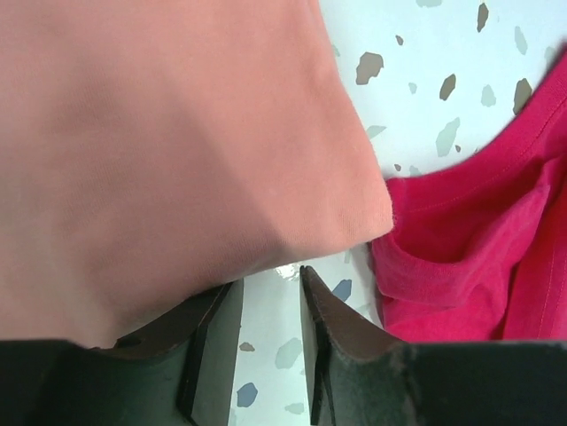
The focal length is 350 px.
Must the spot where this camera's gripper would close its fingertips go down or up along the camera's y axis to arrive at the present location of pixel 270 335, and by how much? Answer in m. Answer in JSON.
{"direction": "down", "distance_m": 0.038}

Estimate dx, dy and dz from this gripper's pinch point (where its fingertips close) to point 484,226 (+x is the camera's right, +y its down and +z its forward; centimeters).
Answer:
(10.9, -1.9, 2.8)

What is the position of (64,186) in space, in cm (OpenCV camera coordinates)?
(-6.9, -0.9, 10.5)

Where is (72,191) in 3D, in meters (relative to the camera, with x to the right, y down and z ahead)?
(-0.067, -0.008, 0.105)

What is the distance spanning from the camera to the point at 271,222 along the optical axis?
112 mm

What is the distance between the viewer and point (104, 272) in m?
0.109

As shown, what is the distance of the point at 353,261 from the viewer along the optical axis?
18.6cm

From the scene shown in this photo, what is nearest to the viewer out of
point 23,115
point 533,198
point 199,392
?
point 199,392

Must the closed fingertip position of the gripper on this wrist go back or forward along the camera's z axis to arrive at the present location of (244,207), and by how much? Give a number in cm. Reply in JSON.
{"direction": "back", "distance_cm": 3.8}

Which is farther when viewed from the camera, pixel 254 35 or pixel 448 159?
pixel 448 159

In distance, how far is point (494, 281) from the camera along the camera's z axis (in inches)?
8.79

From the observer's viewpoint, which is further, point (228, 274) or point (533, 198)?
point (533, 198)

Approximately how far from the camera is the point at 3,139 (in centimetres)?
10.0

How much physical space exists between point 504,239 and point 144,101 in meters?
0.174

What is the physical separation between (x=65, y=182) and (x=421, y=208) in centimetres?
16.7

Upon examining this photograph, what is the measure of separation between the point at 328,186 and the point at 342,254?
7.2cm

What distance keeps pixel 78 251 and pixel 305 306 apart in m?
0.076

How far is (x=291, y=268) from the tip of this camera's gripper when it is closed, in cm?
2.6

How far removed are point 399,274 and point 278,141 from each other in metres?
0.087

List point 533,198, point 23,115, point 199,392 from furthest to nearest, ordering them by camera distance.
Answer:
point 533,198 → point 23,115 → point 199,392

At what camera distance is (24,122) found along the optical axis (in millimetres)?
100

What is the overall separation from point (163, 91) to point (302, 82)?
1.78 inches

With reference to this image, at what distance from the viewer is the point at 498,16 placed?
17.8 centimetres

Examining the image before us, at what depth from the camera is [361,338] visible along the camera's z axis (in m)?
0.075

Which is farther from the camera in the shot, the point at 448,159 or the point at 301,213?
the point at 448,159

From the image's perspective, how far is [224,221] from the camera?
0.110 meters

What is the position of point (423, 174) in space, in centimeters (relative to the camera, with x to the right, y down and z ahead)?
(7.3, -2.3, 18.8)
